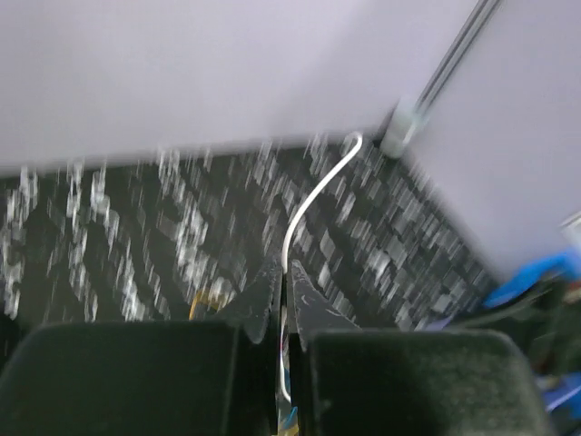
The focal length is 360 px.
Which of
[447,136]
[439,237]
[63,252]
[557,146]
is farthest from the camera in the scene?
[447,136]

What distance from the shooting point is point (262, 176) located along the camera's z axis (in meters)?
0.770

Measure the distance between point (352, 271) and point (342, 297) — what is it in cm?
59.6

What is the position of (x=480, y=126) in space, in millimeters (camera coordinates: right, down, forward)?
(426, -213, 792)

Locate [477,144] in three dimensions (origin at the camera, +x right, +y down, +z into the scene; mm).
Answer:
(426, -175, 804)

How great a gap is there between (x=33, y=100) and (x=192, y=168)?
11.26 inches

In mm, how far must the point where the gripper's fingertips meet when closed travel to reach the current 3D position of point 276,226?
551

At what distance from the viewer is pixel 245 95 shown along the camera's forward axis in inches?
26.80

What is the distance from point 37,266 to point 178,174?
290 millimetres

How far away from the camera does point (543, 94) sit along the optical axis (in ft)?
2.203

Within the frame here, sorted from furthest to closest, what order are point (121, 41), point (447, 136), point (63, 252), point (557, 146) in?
1. point (447, 136)
2. point (557, 146)
3. point (63, 252)
4. point (121, 41)

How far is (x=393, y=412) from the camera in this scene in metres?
0.038

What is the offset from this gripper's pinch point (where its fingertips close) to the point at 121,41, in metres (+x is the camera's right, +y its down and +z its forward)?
(-0.248, -0.282, 0.363)

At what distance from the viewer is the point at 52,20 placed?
0.459 metres

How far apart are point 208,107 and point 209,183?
149 mm

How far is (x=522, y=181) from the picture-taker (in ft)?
2.406

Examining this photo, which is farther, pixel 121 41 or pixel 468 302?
pixel 468 302

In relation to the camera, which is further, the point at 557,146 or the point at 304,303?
the point at 557,146

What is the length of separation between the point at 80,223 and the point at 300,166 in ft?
1.500

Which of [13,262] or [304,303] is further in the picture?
[13,262]

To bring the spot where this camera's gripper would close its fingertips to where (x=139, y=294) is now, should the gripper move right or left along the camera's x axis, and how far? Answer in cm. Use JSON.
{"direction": "left", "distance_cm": 23.6}

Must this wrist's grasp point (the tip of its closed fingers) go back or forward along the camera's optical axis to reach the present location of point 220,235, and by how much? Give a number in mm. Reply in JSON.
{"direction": "forward", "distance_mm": 504}

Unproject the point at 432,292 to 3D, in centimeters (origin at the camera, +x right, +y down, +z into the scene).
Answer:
(27.9, 14.2, 69.9)

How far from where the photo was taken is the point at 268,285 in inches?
4.30

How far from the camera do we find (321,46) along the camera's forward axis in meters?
0.659

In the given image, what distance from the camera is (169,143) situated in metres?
0.702

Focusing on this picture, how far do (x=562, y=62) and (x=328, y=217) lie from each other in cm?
51.3
